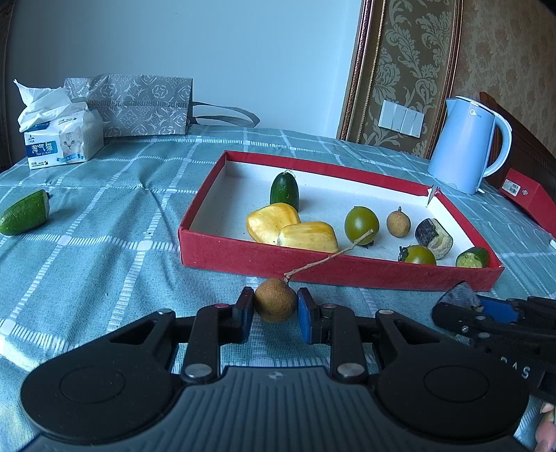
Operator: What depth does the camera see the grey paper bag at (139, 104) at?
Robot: Depth: 0.415 meters.
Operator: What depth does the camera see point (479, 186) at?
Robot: Depth: 0.528 meters.
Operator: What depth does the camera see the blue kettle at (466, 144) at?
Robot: Depth: 0.480 meters.
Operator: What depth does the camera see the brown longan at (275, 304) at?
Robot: Depth: 0.140 meters.
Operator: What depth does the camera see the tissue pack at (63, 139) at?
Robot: Depth: 0.287 meters.
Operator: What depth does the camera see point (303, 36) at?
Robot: Depth: 0.604 meters.
